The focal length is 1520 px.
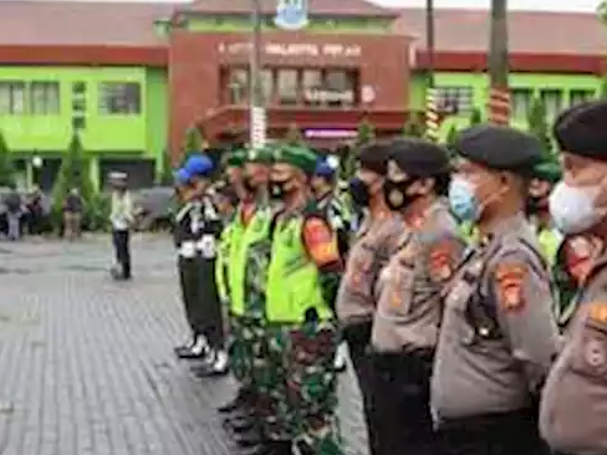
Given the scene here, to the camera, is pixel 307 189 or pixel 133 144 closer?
pixel 307 189

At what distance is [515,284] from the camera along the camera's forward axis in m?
4.42

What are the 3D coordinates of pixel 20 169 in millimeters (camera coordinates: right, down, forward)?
(-11016, -2245, 59172)

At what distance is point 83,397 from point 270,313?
4198 millimetres

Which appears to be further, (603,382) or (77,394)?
(77,394)

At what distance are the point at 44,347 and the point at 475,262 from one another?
11130mm

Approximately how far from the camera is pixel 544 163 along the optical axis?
509cm

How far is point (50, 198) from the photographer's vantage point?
163 feet

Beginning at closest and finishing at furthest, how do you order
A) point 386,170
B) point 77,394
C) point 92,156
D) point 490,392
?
point 490,392 < point 386,170 < point 77,394 < point 92,156

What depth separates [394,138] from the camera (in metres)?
6.36

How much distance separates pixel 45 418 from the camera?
10.8m

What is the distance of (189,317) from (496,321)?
10087 millimetres

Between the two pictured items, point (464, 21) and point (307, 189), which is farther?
point (464, 21)

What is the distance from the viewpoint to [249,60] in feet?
181

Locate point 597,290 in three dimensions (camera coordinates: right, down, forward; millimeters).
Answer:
(718, 153, 3695)

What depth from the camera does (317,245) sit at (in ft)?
24.5

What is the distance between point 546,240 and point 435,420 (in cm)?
332

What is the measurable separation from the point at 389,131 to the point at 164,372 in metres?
38.9

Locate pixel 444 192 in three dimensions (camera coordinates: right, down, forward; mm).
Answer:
(550, -137, 5913)

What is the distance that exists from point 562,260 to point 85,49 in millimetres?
51592

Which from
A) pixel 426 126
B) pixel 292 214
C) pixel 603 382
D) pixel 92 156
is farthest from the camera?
pixel 92 156

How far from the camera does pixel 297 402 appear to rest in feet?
25.4

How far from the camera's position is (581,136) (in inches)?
144
